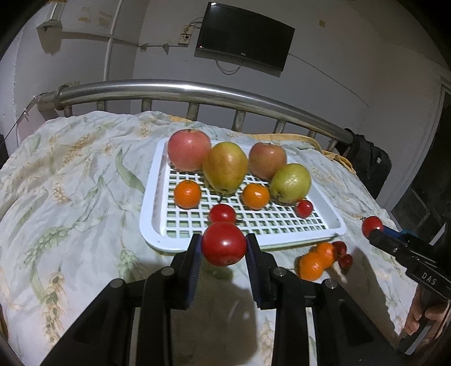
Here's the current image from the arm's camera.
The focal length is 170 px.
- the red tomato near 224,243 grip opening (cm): 2.9
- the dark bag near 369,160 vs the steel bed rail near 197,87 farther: dark bag
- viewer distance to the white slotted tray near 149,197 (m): 0.197
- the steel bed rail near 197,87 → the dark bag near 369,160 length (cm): 82.2
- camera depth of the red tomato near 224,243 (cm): 10.4
